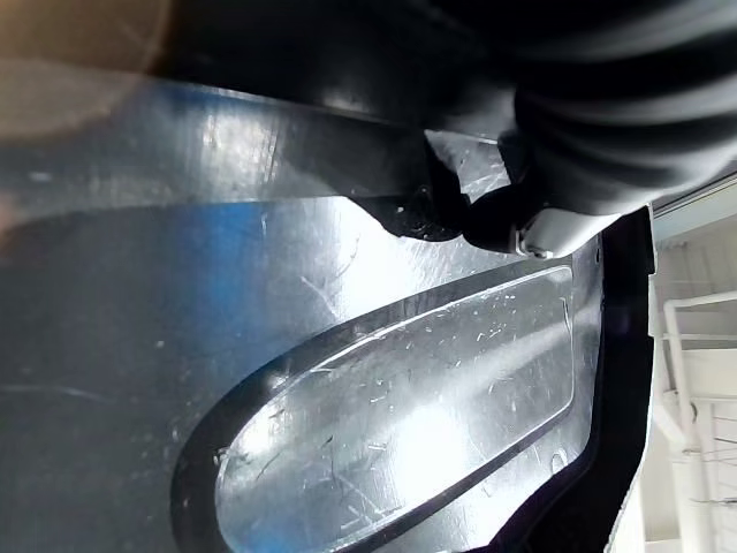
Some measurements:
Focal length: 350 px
depth of the spot at (109, 502)
In cm, please.
6.4
Estimate how far from the lens the spot at (564, 164) is. In cm, please.
6.4
how far is the spot at (109, 502) from the spot at (139, 239) in real life
In cm, please.
4.9
Tell me the distance from the viewpoint to the spot at (255, 346). In cm, please.
7.7
Would the spot at (325, 254) be farther from the viewpoint than the spot at (139, 239)? Write 1 for yes and 0 for no.
1
Does the spot at (217, 145) sit beyond the 20 centimetres mark from the camera? Write 1 for yes and 0 for no.
0
